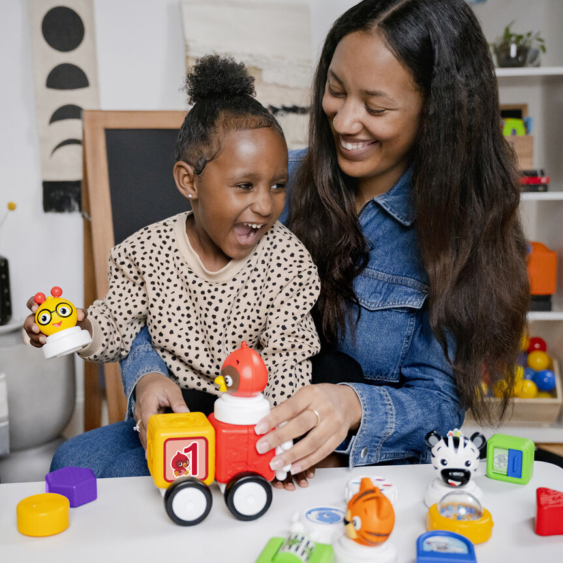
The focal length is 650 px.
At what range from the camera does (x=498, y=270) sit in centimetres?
116

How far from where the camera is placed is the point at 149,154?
6.37ft

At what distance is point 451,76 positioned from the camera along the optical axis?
3.61 feet

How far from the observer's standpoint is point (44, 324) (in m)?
0.81

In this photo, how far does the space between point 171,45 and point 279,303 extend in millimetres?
1877

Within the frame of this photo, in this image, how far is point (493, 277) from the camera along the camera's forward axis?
1156 mm

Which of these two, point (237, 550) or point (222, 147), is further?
point (222, 147)

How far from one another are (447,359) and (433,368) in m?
0.03

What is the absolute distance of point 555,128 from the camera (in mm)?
2720

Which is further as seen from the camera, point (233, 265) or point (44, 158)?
point (44, 158)

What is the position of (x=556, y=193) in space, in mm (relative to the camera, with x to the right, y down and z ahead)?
(1045, -335, 2509)

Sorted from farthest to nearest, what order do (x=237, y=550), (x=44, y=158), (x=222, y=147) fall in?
(x=44, y=158) > (x=222, y=147) > (x=237, y=550)

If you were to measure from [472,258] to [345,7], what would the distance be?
1.91 m

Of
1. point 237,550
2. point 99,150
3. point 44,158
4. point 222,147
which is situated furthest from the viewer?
point 44,158

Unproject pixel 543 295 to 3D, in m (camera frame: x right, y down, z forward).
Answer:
(1.04, 0.05, 2.60)

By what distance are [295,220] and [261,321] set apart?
30 cm

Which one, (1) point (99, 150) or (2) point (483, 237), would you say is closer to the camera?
(2) point (483, 237)

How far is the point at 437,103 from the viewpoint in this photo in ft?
3.65

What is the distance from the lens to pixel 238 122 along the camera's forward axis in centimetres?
105

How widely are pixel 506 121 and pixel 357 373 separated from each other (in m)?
1.88

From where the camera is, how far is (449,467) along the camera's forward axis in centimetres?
79

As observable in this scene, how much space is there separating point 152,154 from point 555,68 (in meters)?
1.57

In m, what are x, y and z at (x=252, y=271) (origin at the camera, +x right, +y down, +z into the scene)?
(-0.05, -0.02, 1.13)
